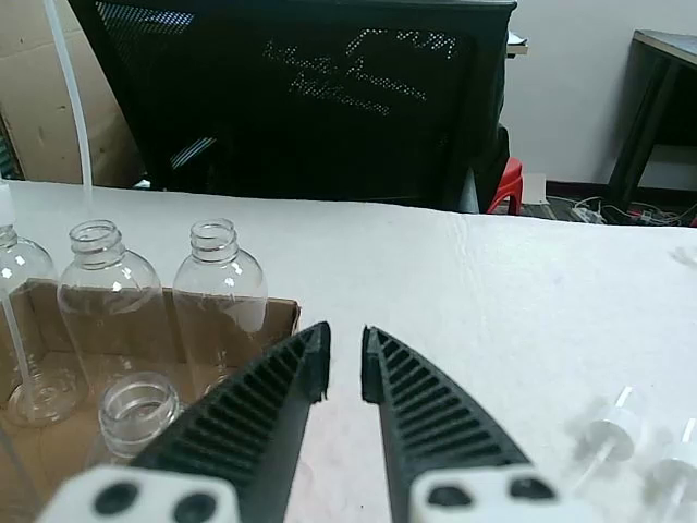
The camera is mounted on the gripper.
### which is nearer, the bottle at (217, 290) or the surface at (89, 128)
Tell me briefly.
Pretty sure it's the bottle at (217, 290).

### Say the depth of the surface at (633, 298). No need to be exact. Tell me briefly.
Around 0.38 m.

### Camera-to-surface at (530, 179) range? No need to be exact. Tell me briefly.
Approximately 2.48 m.

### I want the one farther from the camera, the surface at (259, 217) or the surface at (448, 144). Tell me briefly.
Looks like the surface at (448, 144).

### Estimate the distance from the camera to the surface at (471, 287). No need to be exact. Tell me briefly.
Around 0.38 m.

